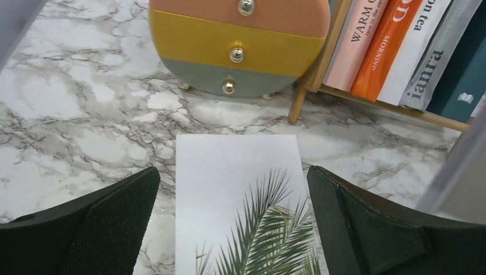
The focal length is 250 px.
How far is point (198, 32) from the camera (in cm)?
31.3
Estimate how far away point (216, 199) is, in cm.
31.4
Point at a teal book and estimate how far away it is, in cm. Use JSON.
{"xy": [461, 85], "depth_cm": 32.4}
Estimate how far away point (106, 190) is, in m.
0.10
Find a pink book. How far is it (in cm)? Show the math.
Position in the image: (358, 40)
Edges: (344, 37), (368, 47)
Size in pixels = sqrt((368 - 344)^2 + (47 - 37)^2) = 26 px
Physical size ≈ 3.4 cm
Distance = focal length * physical size / size in pixels = 250 * 3.4 / 26 = 32.7 cm
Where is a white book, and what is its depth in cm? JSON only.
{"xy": [395, 85], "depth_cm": 34.2}
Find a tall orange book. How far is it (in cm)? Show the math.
Position in the image: (387, 50)
Edges: (372, 40), (397, 52)
Size in pixels = sqrt((397 - 372)^2 + (52 - 40)^2) = 28 px
Physical size ≈ 3.4 cm
Distance = focal length * physical size / size in pixels = 250 * 3.4 / 28 = 30.4 cm
